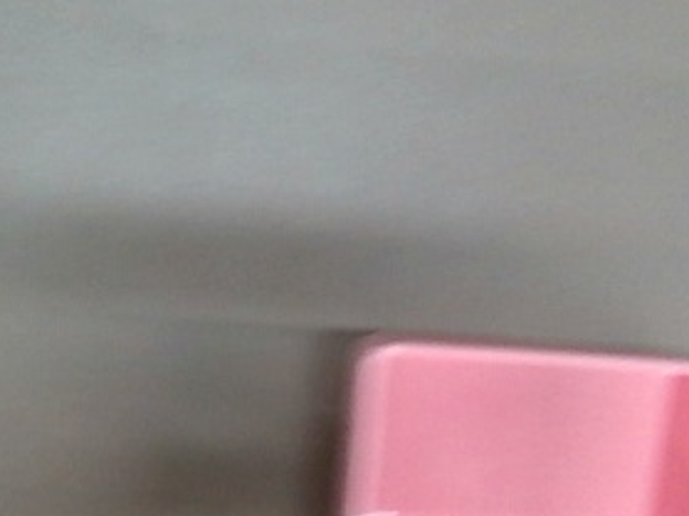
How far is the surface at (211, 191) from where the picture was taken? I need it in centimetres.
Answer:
36.0 centimetres
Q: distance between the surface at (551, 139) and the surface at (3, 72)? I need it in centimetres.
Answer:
20.4 centimetres
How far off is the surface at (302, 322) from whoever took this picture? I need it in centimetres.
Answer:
36.9 centimetres
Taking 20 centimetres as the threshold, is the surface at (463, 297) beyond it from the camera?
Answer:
Yes
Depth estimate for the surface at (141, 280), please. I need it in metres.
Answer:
0.359 metres
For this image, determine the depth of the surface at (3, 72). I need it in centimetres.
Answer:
34.5 centimetres
